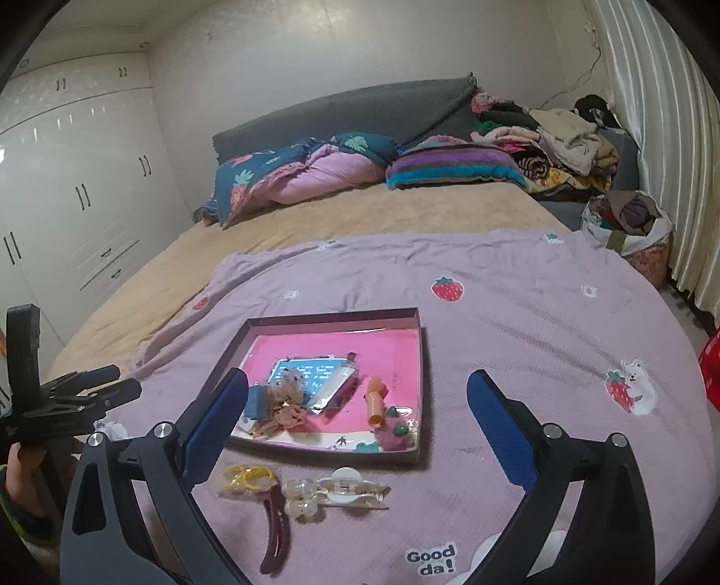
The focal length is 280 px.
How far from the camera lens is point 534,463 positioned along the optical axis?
0.056 meters

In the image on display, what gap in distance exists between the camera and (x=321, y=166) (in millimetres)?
1241

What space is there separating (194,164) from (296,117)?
1.235 meters

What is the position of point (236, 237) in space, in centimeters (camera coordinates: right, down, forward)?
(-53.1, -25.6, 111.2)

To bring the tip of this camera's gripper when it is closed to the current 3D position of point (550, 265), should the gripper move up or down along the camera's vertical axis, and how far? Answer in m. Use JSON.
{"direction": "up", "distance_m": 0.098}

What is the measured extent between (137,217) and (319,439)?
2.645 m

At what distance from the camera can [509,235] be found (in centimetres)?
59.9

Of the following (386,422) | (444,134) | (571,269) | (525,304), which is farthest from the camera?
(444,134)

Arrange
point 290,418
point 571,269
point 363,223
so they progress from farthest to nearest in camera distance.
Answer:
point 363,223 > point 571,269 > point 290,418

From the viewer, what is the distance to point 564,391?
25.5 centimetres

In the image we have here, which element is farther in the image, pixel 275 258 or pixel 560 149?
pixel 560 149

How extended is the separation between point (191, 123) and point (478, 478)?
10.018 ft

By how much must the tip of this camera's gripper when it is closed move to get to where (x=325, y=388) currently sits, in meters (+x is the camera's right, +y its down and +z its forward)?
(-0.042, 0.080, 0.206)

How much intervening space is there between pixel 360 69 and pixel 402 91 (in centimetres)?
40.5

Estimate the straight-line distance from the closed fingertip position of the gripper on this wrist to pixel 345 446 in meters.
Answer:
0.201

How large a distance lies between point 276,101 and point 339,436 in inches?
95.51

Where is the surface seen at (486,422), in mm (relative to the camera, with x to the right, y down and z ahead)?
(50, 50, 92)

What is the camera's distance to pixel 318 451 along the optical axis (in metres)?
0.246

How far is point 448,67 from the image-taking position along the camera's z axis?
57.66 inches

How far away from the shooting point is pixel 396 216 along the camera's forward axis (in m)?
0.853

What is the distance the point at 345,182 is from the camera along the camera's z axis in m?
1.258

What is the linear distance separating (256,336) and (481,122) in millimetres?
1887

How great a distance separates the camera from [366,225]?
83.3 cm

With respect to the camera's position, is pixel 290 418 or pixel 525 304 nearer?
pixel 290 418

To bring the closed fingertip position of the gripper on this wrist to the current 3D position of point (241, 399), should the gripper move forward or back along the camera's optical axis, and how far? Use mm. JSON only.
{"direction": "back", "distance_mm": 29}

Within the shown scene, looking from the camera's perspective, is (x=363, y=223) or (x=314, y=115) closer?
(x=363, y=223)

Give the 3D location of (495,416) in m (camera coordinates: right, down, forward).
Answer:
(0.050, 0.044, 0.085)
